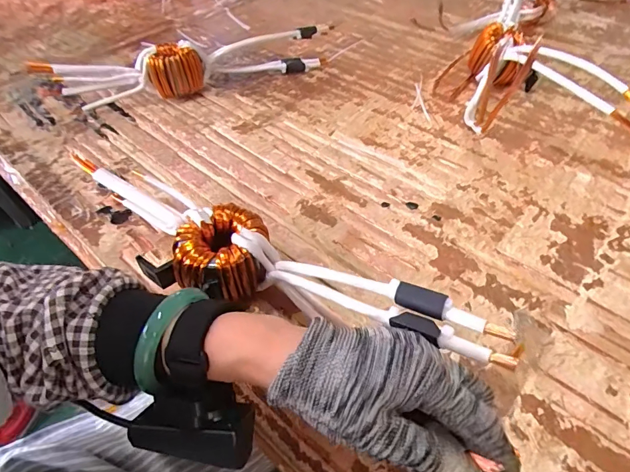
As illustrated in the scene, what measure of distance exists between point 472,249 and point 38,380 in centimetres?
37.5

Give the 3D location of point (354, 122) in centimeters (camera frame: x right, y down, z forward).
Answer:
(5.7, -16.2, 56.1)

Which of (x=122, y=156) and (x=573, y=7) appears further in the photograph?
(x=573, y=7)

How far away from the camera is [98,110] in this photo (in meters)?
0.608

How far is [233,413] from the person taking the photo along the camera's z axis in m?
0.232

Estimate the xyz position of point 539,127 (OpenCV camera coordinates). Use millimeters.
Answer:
(305, -147, 532)

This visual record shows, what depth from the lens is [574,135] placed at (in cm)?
51.9

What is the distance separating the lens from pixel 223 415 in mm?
229

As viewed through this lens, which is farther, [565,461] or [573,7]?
[573,7]

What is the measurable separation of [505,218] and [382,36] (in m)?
0.506

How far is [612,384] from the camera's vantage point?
0.311 meters

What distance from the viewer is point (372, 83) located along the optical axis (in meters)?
0.624

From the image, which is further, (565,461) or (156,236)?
(156,236)

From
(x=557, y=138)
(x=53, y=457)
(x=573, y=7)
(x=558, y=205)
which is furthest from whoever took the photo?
(x=573, y=7)

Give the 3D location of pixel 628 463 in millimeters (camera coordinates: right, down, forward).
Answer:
(219, 159, 276)

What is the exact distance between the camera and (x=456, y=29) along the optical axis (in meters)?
0.708

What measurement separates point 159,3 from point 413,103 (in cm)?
66.5

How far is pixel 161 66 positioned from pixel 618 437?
2.255 feet

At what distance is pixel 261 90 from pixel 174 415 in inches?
20.73

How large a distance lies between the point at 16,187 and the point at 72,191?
9.6 cm

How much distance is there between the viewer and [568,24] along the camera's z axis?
2.355ft

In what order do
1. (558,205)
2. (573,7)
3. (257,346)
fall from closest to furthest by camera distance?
(257,346) → (558,205) → (573,7)

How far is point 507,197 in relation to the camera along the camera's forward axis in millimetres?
449
